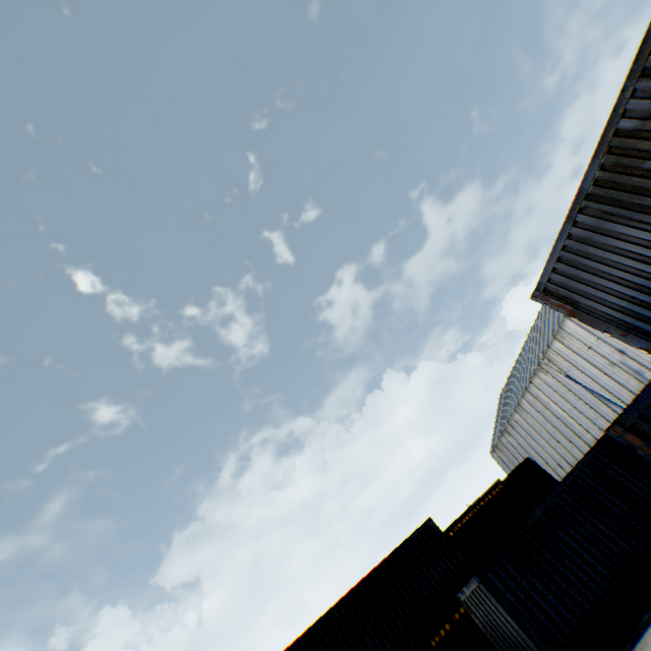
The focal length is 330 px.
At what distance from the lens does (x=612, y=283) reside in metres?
7.16

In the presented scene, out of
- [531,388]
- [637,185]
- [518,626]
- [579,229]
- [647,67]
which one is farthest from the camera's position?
[531,388]

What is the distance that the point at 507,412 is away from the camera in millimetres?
47375

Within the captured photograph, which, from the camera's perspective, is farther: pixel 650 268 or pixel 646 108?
pixel 650 268

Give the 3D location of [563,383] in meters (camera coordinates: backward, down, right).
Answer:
(-35.34, 6.35, 25.79)

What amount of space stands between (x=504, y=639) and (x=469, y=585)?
1527 mm

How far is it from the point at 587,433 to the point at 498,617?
33.8 metres

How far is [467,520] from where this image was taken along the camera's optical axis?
24.5 metres

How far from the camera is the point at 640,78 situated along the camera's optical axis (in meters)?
5.64

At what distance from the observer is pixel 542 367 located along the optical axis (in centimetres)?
3722

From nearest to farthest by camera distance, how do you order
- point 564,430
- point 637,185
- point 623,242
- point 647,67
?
1. point 647,67
2. point 637,185
3. point 623,242
4. point 564,430

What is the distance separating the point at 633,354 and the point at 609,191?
3040 centimetres

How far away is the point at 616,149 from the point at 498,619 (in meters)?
12.2

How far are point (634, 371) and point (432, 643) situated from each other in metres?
28.7

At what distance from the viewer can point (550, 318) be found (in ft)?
126

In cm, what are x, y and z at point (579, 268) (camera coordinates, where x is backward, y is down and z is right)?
(-761, -134, 593)

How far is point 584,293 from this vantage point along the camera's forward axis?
7.73m

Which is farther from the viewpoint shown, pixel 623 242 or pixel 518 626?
pixel 518 626

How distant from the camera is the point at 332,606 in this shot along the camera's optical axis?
15023 mm

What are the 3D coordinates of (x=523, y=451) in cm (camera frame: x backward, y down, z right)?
(-4378, 1690, 2661)

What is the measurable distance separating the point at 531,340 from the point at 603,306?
4459 cm

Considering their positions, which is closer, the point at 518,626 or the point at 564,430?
the point at 518,626

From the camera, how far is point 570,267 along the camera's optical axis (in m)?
7.74
